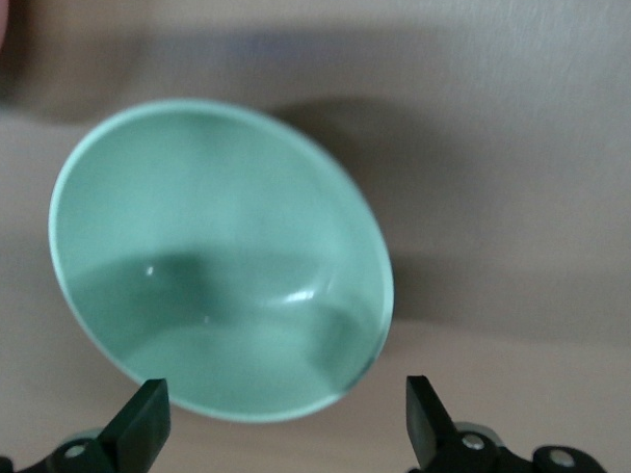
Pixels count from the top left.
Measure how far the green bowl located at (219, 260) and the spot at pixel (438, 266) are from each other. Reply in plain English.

Measured point to point, the green bowl located at (219, 260) and the spot at pixel (438, 266) are 10.6 cm apart.

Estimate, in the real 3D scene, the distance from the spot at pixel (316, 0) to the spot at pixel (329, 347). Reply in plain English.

The Euclidean distance from the spot at pixel (316, 0) to the spot at pixel (329, 347) measures 14.5 cm.

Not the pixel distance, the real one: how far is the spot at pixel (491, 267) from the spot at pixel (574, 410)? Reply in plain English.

The 3D distance between the spot at pixel (491, 267) and the spot at pixel (574, 410) comes to 9.7 cm.

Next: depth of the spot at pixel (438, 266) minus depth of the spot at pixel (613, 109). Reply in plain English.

The range offset of the spot at pixel (438, 266) beyond the spot at pixel (613, 109) is 3.9 cm.

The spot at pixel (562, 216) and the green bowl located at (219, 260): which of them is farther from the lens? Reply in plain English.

Measured from the camera, the farther of the spot at pixel (562, 216) and the green bowl located at (219, 260) is the green bowl located at (219, 260).

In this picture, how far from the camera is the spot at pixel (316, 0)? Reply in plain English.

The spot at pixel (316, 0) appears at a camera distance of 15.7 cm.

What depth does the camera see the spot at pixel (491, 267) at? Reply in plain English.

The camera's distance to the spot at pixel (491, 267) comes out to 18.7 cm.

